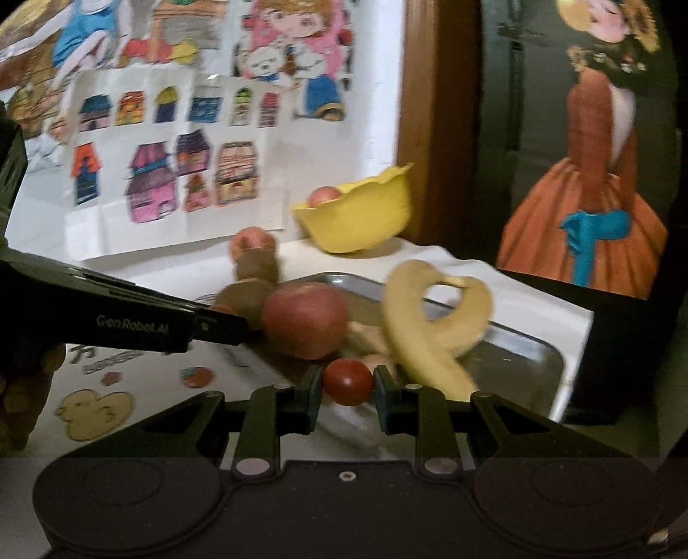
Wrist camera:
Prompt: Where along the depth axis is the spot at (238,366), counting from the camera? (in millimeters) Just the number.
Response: 247

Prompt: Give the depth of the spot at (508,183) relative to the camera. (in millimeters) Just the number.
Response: 707

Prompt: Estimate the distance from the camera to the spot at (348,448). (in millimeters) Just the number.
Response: 183

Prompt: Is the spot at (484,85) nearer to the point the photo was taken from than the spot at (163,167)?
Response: nope

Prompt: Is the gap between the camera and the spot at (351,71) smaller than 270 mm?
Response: nope

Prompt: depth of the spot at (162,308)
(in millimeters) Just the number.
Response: 105

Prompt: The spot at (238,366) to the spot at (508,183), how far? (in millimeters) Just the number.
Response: 757

